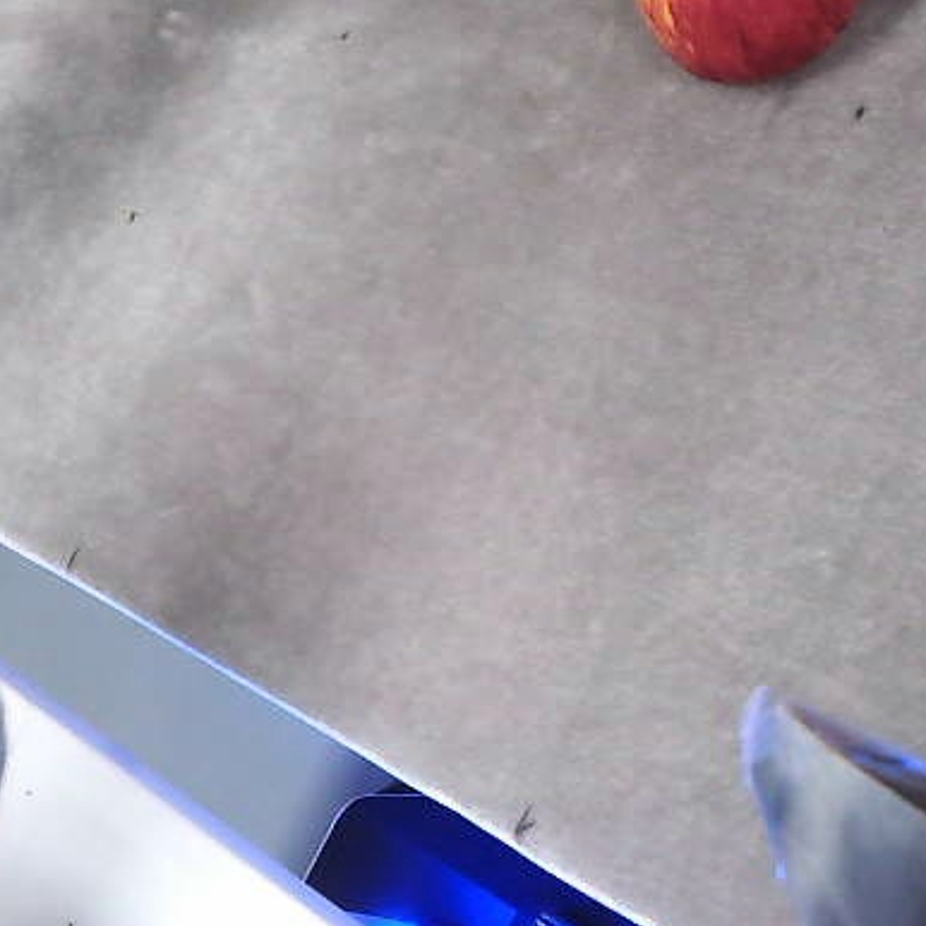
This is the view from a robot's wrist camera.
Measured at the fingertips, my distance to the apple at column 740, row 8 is 27.6 cm.
